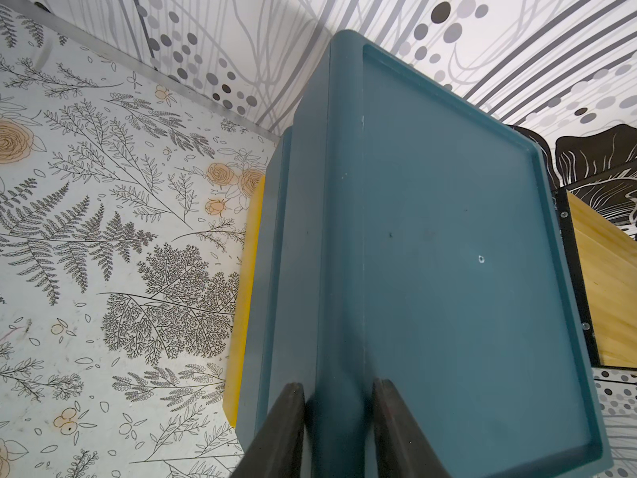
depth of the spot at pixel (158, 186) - 11 inches
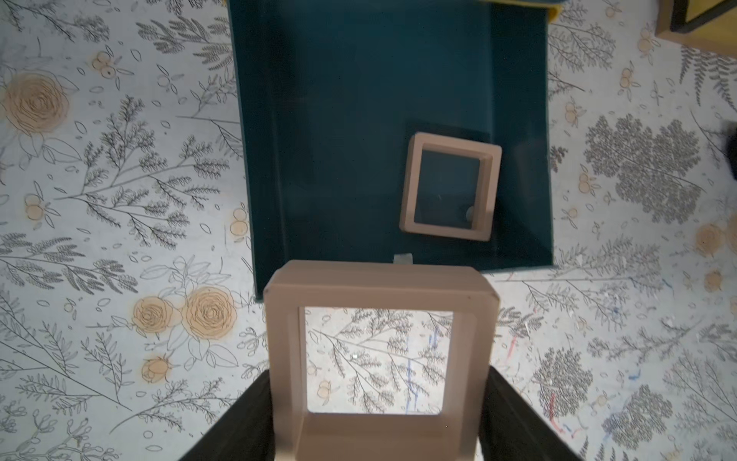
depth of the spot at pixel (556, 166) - 9 inches
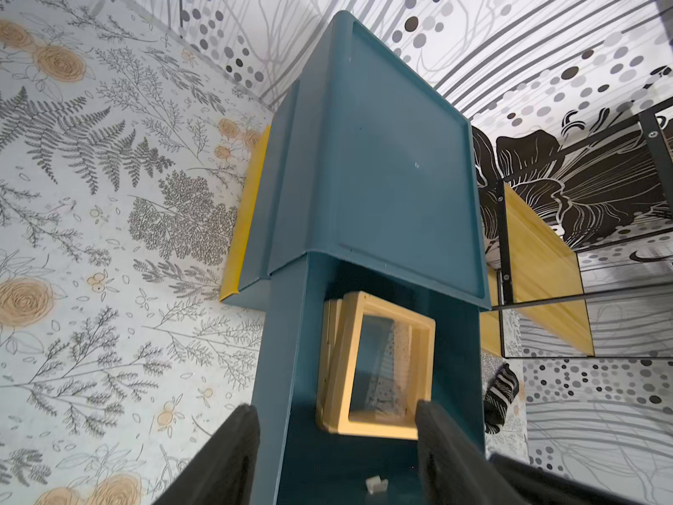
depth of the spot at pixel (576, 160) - 19 inches
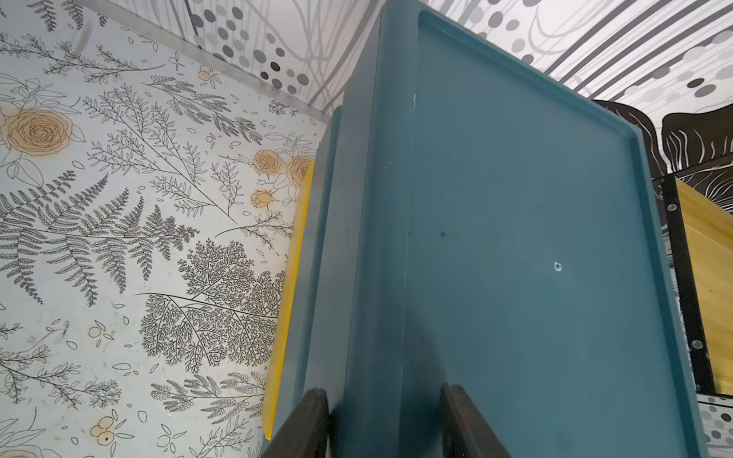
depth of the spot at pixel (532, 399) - 4 inches
